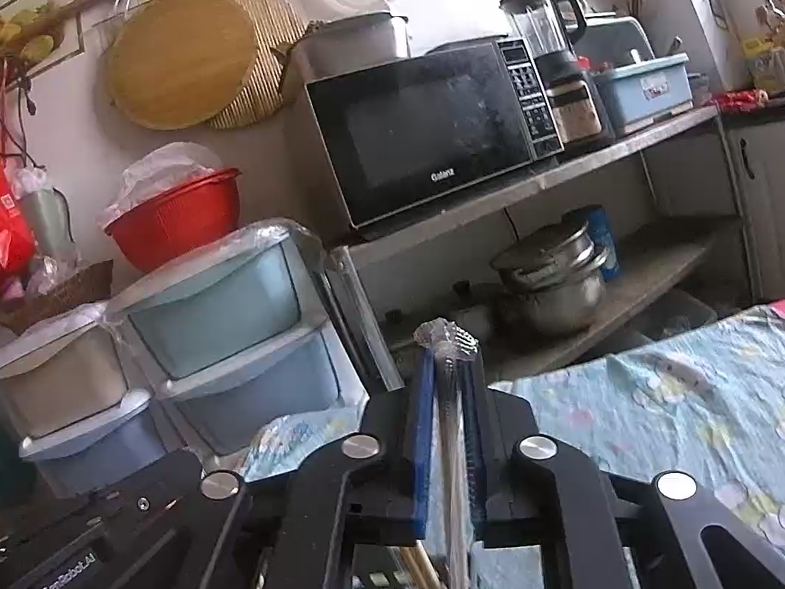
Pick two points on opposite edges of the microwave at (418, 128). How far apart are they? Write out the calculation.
True size ≈ 25.8 cm
Endpoints: (393, 61), (444, 195)
Size in the image = √((444 − 393)² + (195 − 61)²) = 143 px
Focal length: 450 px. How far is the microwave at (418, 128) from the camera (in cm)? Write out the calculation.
Depth = focal length × true size / size in the image = 450 × 25.8 / 143 = 81.2 cm
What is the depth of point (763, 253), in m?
1.178
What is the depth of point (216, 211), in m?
0.700
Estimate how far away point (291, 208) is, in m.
1.015
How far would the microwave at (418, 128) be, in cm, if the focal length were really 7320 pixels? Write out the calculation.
Depth = focal length × true size / size in the image = 7320 × 25.8 / 143 = 1320.7 cm
